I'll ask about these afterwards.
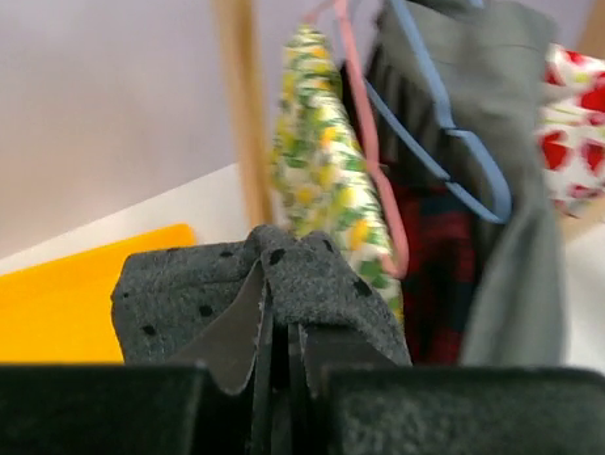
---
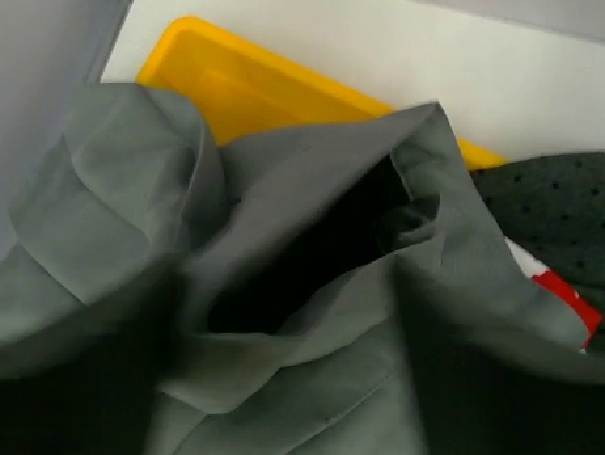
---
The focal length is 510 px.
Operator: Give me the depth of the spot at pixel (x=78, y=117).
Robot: 33.2 centimetres
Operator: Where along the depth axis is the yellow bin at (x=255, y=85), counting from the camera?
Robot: 41.8 centimetres
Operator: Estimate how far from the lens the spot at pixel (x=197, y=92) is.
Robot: 43.4 centimetres
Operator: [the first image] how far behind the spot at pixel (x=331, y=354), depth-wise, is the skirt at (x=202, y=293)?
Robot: 7.6 centimetres
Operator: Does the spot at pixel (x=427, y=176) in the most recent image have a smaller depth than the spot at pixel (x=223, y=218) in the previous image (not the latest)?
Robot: yes
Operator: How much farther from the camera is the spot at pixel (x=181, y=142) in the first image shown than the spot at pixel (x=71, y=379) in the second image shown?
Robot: 81.0 centimetres
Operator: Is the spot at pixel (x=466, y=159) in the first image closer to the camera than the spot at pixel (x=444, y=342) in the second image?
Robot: no
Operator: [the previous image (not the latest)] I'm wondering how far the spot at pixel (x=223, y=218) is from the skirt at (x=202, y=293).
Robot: 73.0 centimetres
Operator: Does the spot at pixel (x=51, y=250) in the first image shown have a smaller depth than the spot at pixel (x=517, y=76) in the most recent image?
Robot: no
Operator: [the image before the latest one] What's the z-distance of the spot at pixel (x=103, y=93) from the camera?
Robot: 75.0 centimetres
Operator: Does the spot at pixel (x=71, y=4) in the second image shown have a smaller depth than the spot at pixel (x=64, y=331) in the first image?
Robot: yes
